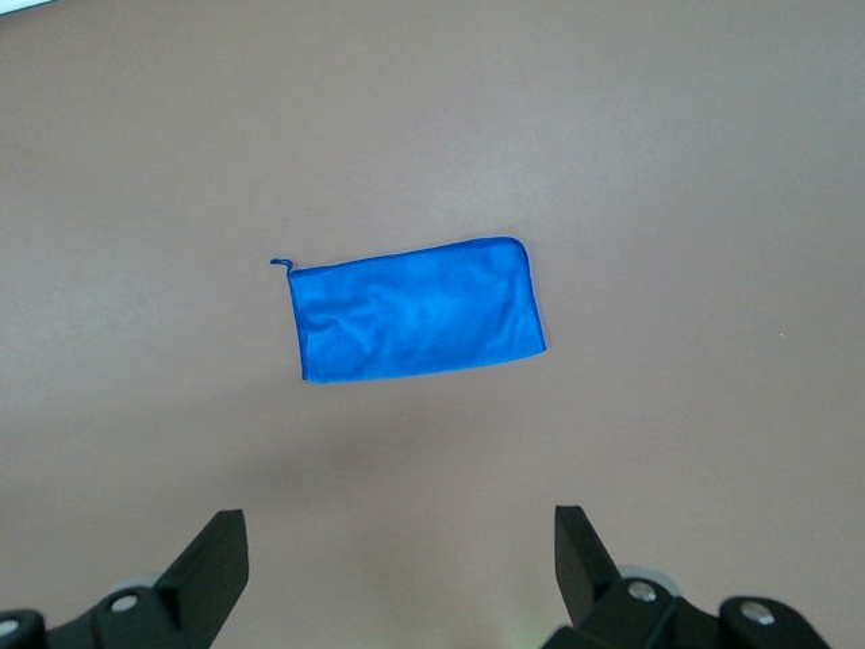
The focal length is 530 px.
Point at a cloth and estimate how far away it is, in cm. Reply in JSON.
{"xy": [446, 307], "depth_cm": 63.5}
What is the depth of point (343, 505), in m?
0.671
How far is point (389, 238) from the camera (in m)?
0.628
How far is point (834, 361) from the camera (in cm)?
63.2
